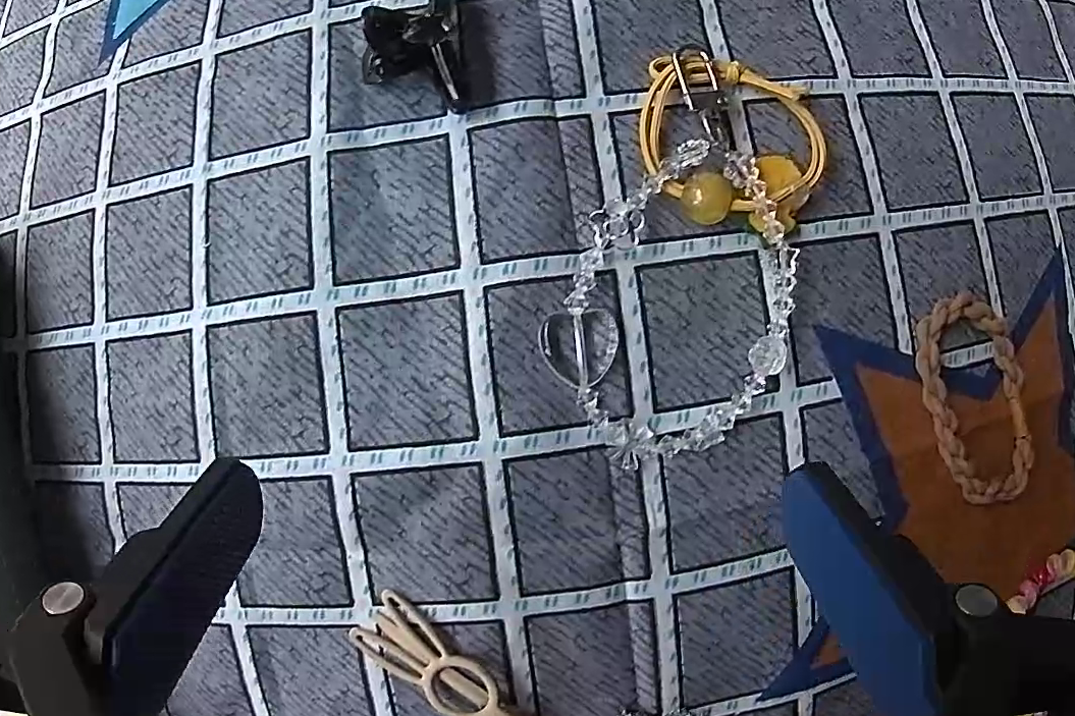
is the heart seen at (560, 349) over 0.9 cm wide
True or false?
True.

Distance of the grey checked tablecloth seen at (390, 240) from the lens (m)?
0.165 m.

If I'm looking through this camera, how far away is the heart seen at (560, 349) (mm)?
157 mm.

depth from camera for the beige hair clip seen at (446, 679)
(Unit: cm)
14.3 cm.

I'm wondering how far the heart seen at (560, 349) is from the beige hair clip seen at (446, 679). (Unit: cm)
9.5 cm.

